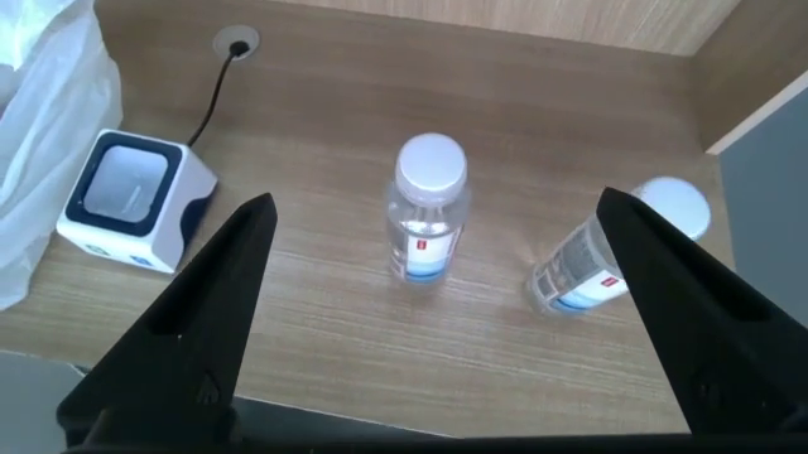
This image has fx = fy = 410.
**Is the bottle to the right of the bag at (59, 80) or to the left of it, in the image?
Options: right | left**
right

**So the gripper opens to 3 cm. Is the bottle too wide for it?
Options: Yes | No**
Yes

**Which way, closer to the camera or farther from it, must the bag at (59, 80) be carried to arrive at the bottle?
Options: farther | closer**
closer

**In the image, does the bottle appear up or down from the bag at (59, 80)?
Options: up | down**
down

